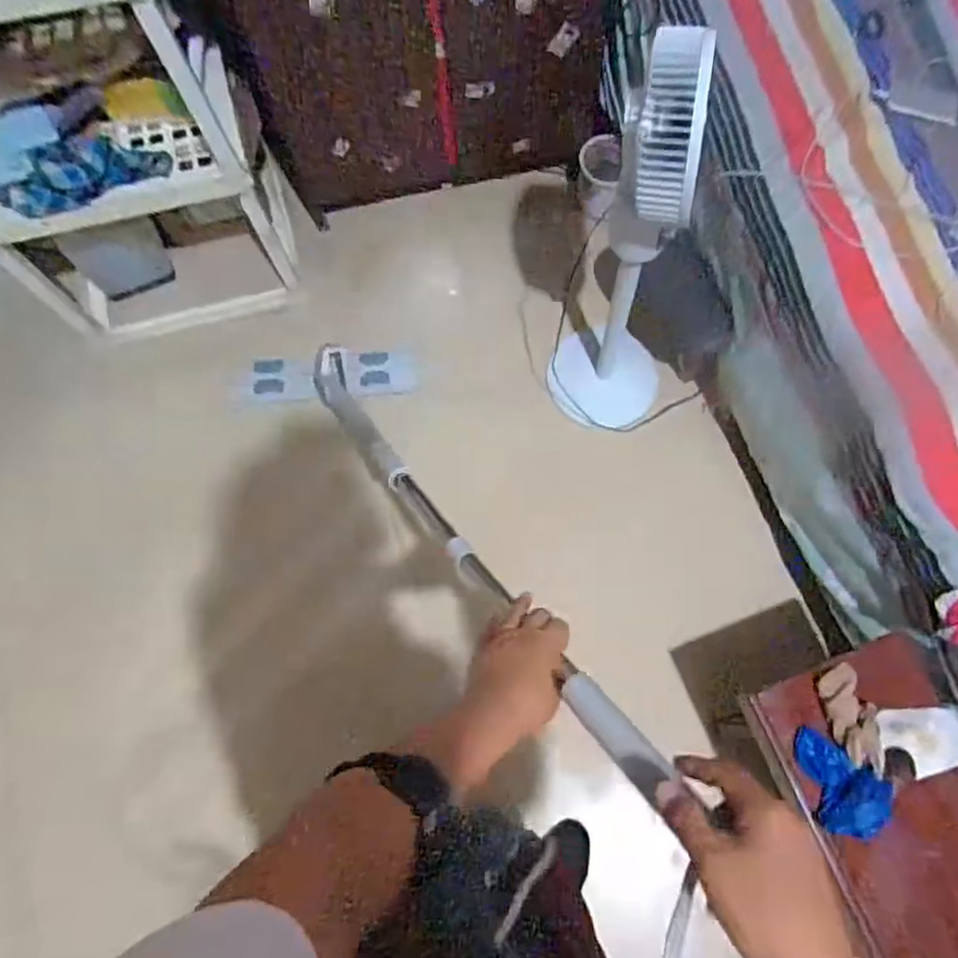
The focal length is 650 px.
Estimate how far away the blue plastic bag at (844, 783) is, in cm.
93.0
